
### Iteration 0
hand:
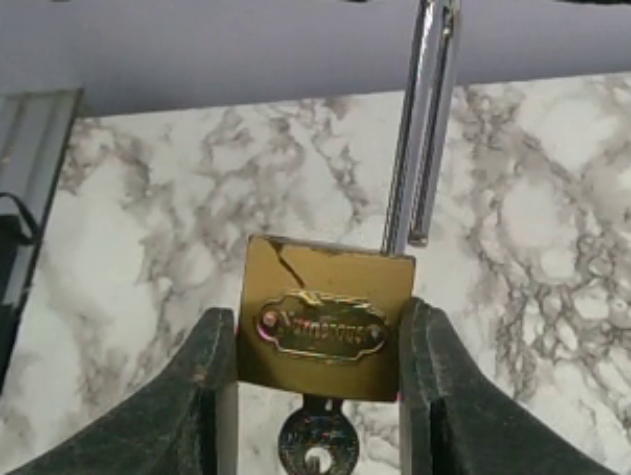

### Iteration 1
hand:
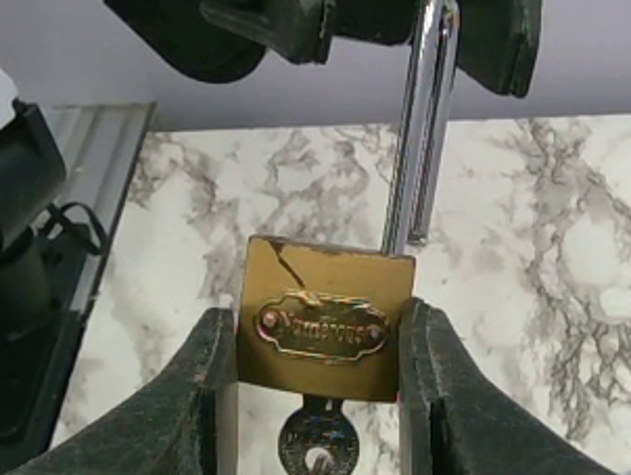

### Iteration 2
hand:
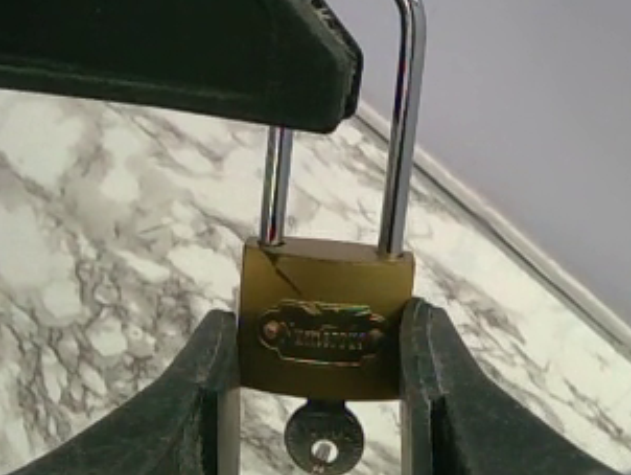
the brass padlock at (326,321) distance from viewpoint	14.0 centimetres
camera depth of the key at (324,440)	14.6 centimetres
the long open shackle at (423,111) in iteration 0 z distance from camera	14.5 centimetres
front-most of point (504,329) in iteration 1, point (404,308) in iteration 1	point (404,308) in iteration 1
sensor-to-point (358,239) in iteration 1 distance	60.3 centimetres
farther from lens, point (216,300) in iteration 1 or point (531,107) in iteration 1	point (531,107) in iteration 1
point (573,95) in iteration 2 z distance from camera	66.4 centimetres
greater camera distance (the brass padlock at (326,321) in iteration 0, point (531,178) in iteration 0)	point (531,178) in iteration 0
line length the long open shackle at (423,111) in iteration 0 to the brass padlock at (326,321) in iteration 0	4.1 centimetres
